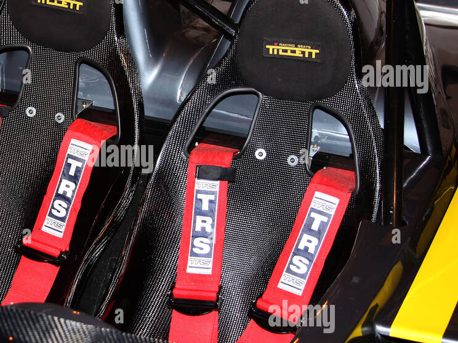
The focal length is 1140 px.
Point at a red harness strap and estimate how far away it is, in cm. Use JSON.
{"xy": [298, 267], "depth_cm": 224.2}
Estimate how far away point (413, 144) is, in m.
2.409
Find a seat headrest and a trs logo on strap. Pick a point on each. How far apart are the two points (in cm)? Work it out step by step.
Seat headrest: pixel (295, 43), depth ~ 222.1 cm
Trs logo on strap: pixel (308, 243), depth ~ 223.9 cm
Gap in the image plane ~ 39.3 cm
Depth gap = 223.9 - 222.1 = 1.8 cm
Distance = sqrt(gap in the image plane**2 + depth gap**2) = sqrt(39.3**2 + 1.8**2) = 39.3 cm
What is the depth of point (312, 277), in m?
2.235
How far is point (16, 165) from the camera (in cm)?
250.9
